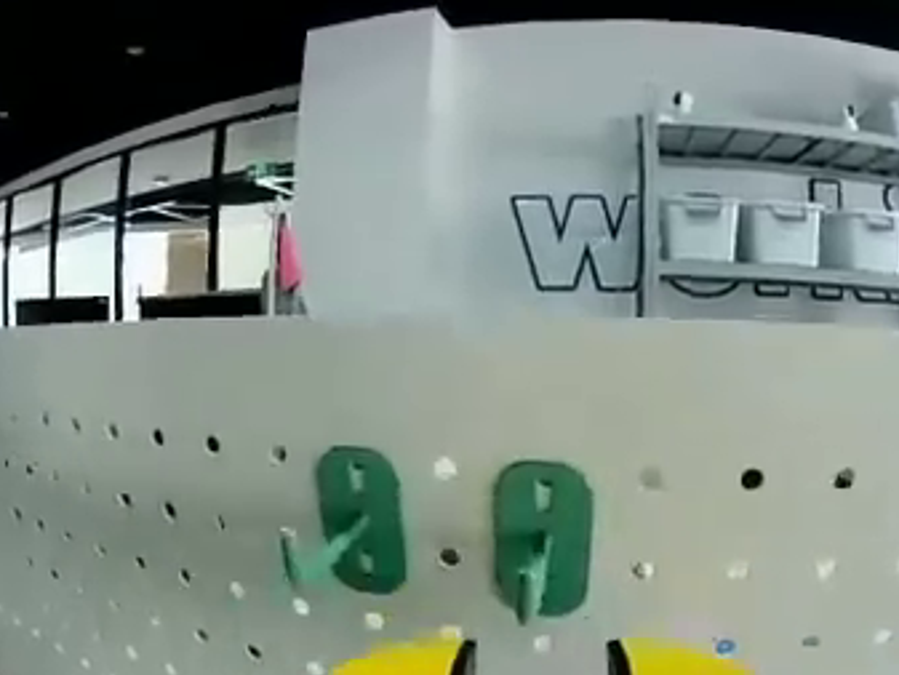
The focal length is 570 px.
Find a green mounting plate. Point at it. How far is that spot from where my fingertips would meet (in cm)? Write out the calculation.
Where the fingertips would meet: pixel (578, 606), depth ≈ 12.8 cm
Green mounting plate: pixel (542, 500), depth ≈ 13.9 cm
Forward = object depth - fingertip depth = 13.9 - 12.8 = 1.1 cm
Right of the fingertips ≈ -0.9 cm
Down from the fingertips ≈ -2.4 cm
Straight-line distance = √(forward² + right² + down²) = √(1.1² + (-0.9)² + (-2.4)²) = 2.8 cm
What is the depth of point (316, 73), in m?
2.452
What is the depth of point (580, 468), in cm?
13.7
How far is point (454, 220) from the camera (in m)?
2.643
